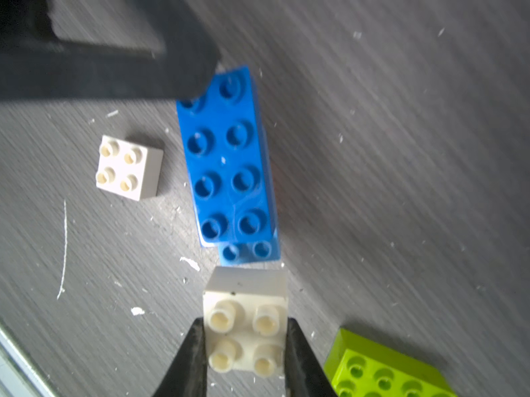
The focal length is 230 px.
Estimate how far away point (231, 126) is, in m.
0.082
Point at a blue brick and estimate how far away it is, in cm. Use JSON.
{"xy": [241, 253], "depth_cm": 10.2}
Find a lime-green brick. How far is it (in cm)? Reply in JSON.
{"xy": [370, 373], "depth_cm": 12.8}
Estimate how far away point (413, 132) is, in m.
0.127
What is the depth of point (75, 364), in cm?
19.0
